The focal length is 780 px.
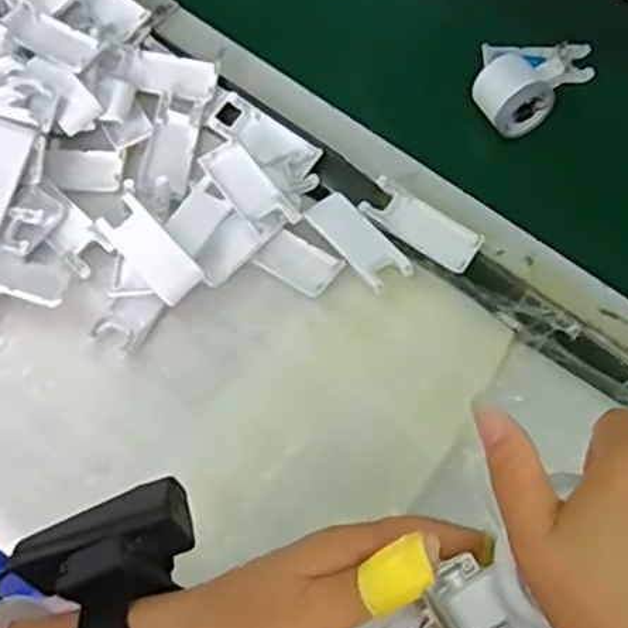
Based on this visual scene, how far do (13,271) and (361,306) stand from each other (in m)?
0.278

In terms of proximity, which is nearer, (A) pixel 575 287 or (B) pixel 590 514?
(B) pixel 590 514

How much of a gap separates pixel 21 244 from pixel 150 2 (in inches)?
11.04

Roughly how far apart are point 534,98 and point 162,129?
32.6 cm

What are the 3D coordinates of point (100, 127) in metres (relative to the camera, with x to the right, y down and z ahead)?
(-0.184, -0.163, 0.709)

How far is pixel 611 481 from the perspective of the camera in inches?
10.75

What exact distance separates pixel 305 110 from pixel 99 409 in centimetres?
31.6

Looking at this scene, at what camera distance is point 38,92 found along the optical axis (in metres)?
0.684

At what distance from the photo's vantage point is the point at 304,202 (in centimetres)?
67.6

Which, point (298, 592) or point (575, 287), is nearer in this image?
point (298, 592)

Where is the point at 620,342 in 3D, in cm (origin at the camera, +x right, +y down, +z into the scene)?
(25.1, 2.3, 61.7)

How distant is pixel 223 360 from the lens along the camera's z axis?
2.040 ft

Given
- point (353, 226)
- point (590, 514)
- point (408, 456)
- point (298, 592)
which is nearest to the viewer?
point (590, 514)

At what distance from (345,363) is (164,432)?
14.5cm

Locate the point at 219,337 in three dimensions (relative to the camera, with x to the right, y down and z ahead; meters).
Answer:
(-0.073, 0.019, 0.628)

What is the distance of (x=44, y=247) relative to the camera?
2.199 ft

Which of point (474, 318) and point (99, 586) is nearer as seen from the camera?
point (99, 586)

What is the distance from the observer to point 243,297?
0.636 metres

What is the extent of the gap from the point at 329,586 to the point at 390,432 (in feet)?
0.989

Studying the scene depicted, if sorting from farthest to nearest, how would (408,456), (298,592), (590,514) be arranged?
(408,456), (298,592), (590,514)

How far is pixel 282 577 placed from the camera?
30.9 centimetres

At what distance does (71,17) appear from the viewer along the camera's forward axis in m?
0.746

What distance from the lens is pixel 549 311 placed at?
24.55 inches
